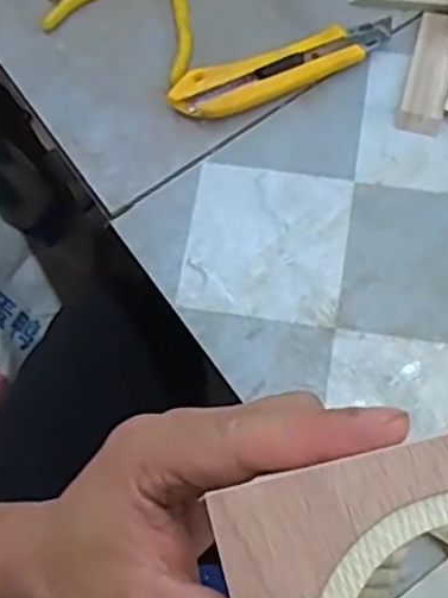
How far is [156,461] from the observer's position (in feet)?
0.775

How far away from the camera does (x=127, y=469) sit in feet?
0.794

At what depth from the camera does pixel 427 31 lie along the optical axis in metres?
0.538

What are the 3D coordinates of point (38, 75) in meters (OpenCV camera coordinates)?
(-0.130, -0.157, 0.549)

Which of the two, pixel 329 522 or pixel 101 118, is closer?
pixel 329 522

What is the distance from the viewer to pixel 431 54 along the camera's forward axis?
20.78 inches

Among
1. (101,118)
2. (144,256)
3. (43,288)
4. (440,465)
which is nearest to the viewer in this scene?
(440,465)

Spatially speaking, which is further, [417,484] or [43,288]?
[43,288]

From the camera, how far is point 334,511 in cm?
19.8

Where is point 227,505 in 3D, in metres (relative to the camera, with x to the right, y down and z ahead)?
(0.001, 0.056, 0.203)

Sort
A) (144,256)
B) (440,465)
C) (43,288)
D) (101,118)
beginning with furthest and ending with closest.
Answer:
(43,288) → (101,118) → (144,256) → (440,465)

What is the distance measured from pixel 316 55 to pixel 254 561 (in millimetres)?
404

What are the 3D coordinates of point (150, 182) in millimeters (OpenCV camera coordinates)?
(-49, -78, 518)

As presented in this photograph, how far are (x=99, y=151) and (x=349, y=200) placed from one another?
0.573ft

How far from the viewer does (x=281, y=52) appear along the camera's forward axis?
0.522 metres

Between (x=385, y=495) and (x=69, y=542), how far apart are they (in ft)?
0.366

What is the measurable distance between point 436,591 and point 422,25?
38.4 centimetres

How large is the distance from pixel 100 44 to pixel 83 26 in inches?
0.82

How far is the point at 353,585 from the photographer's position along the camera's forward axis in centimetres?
19.7

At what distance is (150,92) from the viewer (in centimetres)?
53.3

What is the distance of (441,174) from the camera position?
1.668 feet

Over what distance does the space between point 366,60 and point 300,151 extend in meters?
0.082

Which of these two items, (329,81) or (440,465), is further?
(329,81)
